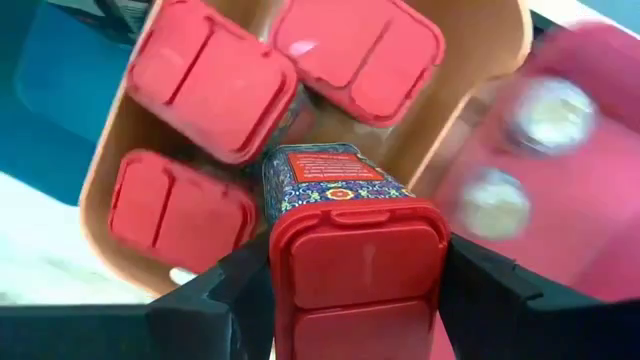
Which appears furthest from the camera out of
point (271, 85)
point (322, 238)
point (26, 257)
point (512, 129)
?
point (26, 257)

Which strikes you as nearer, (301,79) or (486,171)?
(301,79)

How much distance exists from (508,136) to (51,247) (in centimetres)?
34.8

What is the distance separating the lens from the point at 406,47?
0.429 feet

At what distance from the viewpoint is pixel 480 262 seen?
2.96 inches

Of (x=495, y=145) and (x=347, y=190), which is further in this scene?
(x=495, y=145)

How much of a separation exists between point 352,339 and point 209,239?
0.092 meters

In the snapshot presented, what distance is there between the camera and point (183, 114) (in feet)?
0.429

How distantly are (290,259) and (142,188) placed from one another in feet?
0.340

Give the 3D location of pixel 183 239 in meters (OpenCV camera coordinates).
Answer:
(-0.065, 0.027, 0.150)

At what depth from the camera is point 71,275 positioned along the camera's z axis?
25.6 centimetres

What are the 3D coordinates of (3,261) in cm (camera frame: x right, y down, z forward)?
(-25.4, 6.3, 25.6)

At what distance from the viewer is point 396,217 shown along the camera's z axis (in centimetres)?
7.8

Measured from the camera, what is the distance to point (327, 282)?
0.076 m

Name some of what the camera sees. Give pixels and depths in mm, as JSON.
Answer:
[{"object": "orange tray", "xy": [500, 40], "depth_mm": 149}, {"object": "pack", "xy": [356, 254], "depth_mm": 76}, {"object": "pink tray", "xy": [590, 209], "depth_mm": 219}]

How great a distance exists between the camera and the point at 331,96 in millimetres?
136

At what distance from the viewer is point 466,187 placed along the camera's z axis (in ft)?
0.712

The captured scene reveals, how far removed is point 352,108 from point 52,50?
221 millimetres
